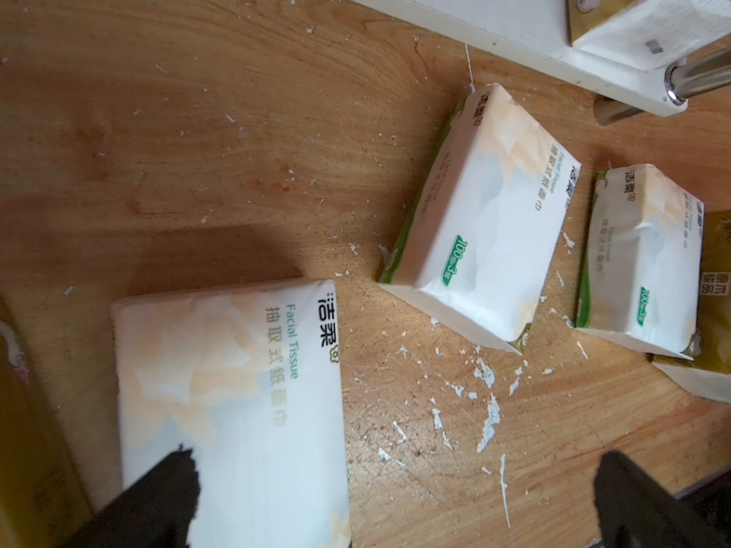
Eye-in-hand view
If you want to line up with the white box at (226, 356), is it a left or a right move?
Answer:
left
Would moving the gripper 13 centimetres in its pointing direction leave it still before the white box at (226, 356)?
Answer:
no
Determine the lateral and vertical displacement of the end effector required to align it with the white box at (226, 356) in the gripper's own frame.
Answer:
6.5 centimetres left and 2.3 centimetres down
